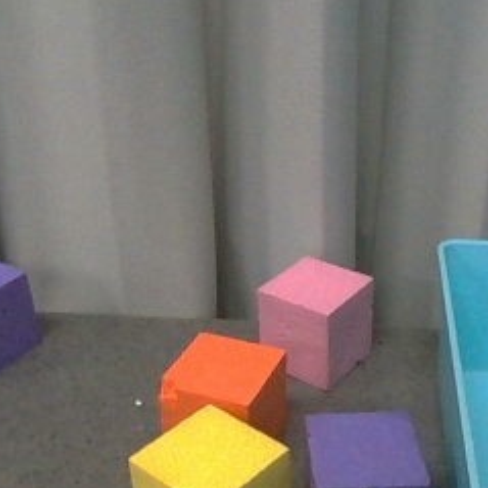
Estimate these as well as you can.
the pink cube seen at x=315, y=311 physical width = 8.0 centimetres
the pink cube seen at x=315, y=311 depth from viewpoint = 54.7 centimetres
